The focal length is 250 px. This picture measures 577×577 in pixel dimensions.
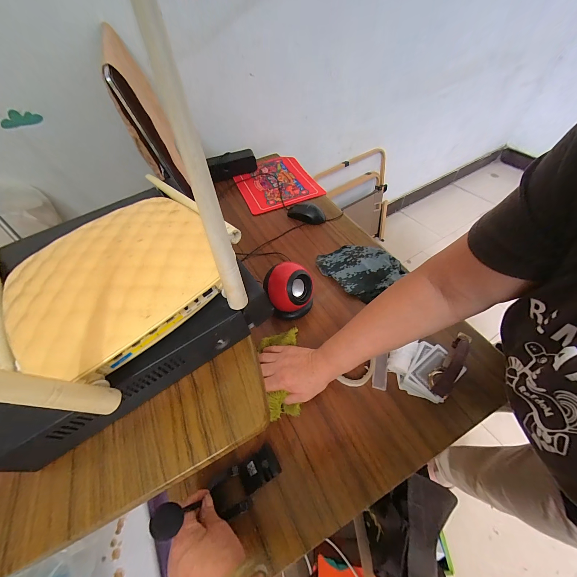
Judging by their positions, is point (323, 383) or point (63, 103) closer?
point (323, 383)

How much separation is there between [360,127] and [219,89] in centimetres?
61.1

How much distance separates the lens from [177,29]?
28.89 inches

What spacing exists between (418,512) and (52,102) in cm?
124.2

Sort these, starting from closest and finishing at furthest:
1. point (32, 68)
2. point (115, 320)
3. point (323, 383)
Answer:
point (115, 320) → point (323, 383) → point (32, 68)

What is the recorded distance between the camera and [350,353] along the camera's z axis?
14.78 inches

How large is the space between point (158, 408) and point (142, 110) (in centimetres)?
38.9

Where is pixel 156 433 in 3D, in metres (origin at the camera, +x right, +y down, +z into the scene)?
(-0.106, 0.117, 0.197)

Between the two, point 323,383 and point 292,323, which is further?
point 292,323

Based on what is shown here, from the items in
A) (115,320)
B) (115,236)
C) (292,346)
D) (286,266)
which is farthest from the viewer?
(286,266)

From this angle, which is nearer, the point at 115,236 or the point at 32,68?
the point at 115,236

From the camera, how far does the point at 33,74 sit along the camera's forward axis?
0.589m

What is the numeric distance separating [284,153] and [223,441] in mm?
1248

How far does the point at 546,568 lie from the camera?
0.741m

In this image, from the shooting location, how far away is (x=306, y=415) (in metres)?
0.406

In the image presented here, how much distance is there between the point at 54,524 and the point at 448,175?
2271 mm

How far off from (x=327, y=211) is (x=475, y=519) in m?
1.157

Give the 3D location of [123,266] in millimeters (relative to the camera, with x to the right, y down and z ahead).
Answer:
(-135, -18, 200)

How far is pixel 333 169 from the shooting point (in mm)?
1143

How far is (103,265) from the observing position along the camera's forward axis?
0.203m

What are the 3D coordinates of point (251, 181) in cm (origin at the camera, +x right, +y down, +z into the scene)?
(-12.8, -37.2, 85.2)

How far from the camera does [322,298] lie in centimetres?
54.2

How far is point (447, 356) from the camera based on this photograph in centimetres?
42.6
